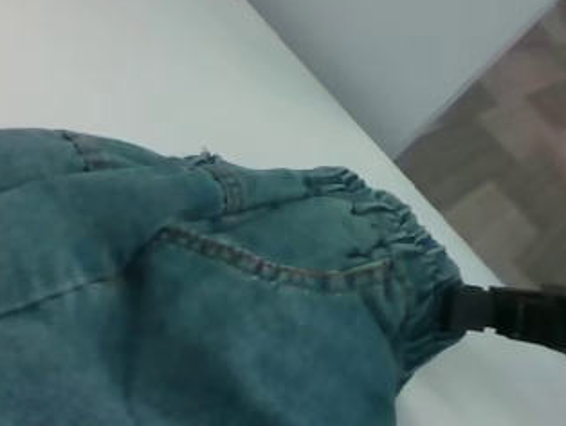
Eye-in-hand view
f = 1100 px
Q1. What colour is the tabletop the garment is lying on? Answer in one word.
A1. White

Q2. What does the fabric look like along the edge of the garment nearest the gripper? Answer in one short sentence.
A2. It is gathered into ruffled, bunched-up folds.

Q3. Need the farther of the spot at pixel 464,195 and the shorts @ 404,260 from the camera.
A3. spot at pixel 464,195

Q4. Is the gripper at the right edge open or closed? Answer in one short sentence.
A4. It looks closed on the edge of the garment.

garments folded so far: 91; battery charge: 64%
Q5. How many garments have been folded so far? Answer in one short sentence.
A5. So far, 91 garments have been folded.

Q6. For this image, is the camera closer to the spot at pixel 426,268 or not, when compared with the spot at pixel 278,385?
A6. no

